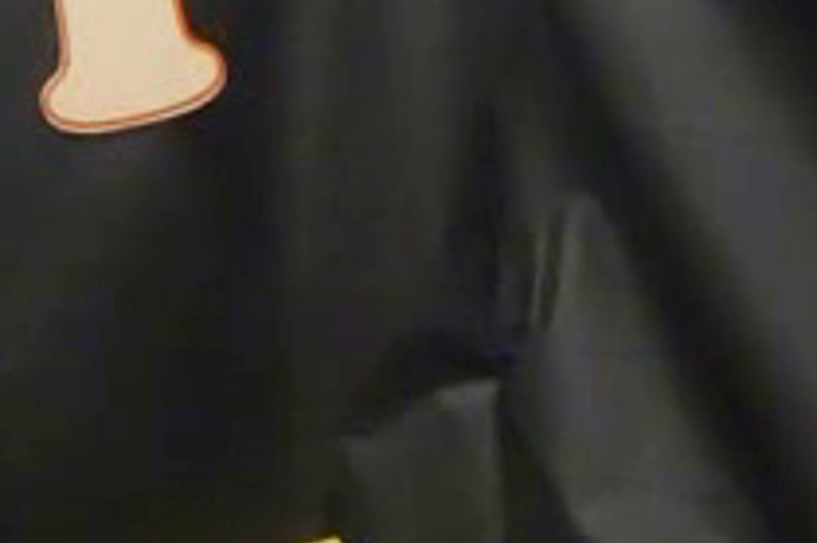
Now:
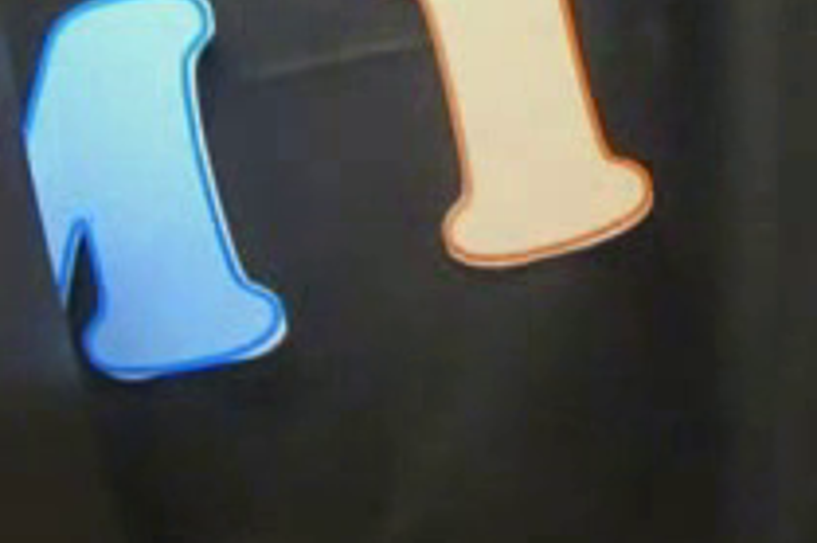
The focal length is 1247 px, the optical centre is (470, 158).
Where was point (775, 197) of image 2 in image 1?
[332, 84]
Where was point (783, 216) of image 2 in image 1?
[338, 101]
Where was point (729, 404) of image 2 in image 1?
[282, 269]
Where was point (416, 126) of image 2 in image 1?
[22, 4]
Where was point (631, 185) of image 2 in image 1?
[207, 66]
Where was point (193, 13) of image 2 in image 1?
out of view
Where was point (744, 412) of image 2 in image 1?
[296, 276]
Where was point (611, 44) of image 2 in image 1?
out of view
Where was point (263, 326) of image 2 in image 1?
out of view
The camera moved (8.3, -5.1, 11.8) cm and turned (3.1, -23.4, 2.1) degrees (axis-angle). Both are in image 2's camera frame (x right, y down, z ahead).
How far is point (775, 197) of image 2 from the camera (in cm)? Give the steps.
Match in image 1: (332, 84)
Lens distortion: too large to triangulate
Estimated depth ≈ 95.4 cm
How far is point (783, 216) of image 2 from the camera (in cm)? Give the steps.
Match in image 1: (338, 101)
Lens distortion: too large to triangulate
Estimated depth ≈ 94.8 cm
